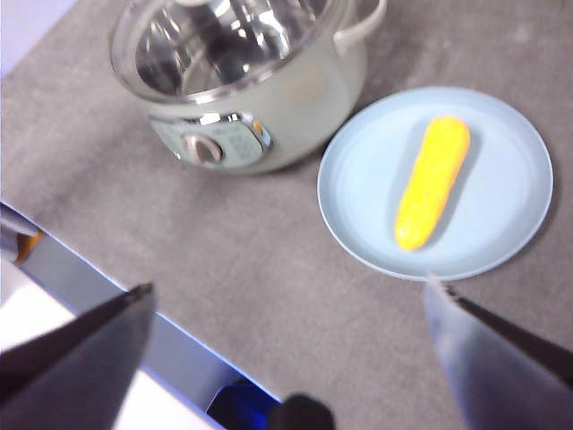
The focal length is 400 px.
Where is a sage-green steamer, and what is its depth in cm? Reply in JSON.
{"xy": [304, 99], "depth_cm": 36.0}
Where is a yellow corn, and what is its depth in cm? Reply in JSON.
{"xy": [431, 182], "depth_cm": 34.6}
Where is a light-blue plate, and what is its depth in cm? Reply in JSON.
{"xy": [510, 171], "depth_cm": 36.4}
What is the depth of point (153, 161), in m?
0.514
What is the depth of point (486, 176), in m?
0.370
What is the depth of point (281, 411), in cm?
13.0
